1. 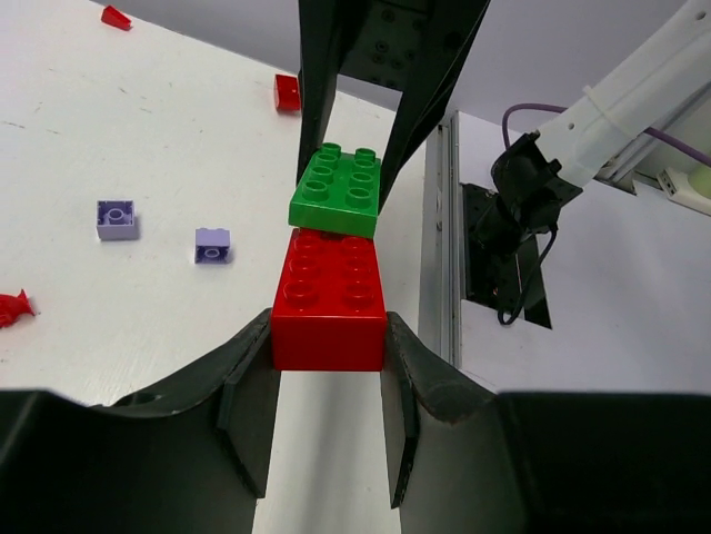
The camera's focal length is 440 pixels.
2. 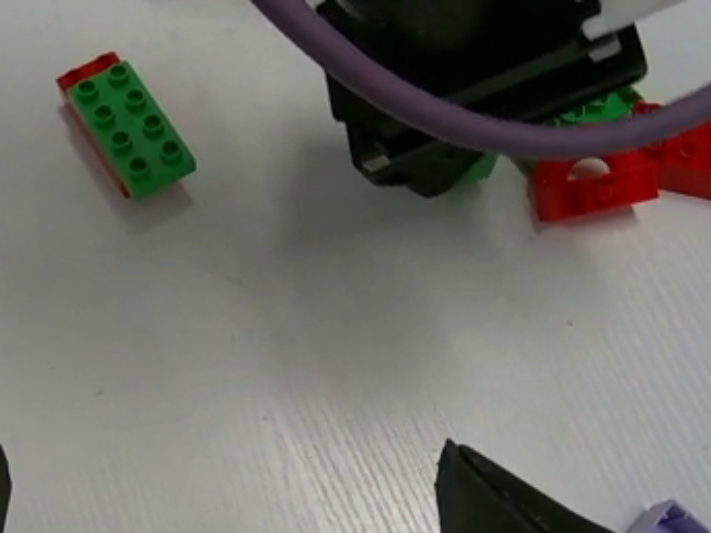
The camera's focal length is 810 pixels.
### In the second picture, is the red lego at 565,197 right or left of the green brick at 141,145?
Right

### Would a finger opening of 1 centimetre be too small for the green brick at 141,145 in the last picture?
Yes

